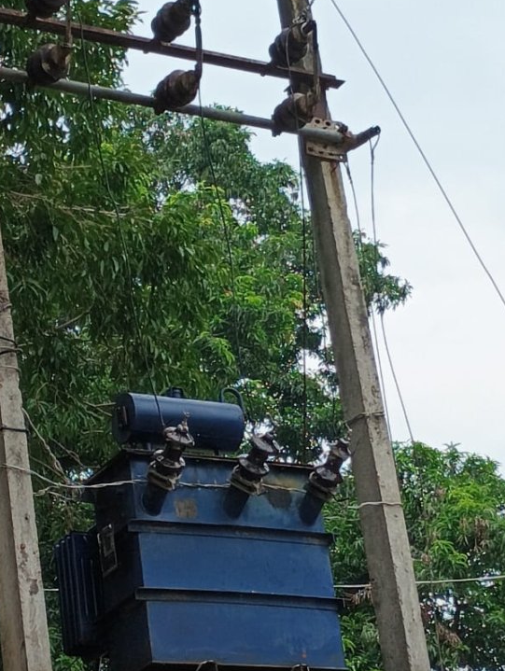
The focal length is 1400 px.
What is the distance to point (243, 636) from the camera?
16.5 feet

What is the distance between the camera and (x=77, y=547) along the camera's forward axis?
522cm

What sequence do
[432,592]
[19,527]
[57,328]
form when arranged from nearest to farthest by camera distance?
[19,527], [57,328], [432,592]

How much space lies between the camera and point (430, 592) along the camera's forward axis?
42.1 ft

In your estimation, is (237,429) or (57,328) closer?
(237,429)

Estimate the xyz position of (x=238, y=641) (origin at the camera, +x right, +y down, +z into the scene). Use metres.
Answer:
(-0.05, 1.10, 5.01)

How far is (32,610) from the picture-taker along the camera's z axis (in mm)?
4580

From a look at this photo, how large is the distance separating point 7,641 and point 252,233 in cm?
1266

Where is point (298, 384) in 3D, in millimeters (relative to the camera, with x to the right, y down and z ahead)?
(496, 536, 15219)

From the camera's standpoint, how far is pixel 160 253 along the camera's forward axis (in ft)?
33.2

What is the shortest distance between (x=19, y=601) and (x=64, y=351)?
5.35m

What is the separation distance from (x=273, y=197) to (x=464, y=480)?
18.4 ft

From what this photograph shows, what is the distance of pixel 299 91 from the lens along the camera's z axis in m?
6.36

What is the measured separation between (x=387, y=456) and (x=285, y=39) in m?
1.95

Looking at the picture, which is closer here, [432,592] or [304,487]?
[304,487]

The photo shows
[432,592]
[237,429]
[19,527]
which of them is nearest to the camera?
[19,527]

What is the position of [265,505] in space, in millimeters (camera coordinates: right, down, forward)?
(50, 650, 5350)

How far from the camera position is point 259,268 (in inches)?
620

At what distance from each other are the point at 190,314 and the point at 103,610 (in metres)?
5.46

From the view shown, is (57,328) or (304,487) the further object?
(57,328)

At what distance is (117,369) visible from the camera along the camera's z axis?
10.4 metres

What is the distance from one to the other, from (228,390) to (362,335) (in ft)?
2.03

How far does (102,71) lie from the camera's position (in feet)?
31.5
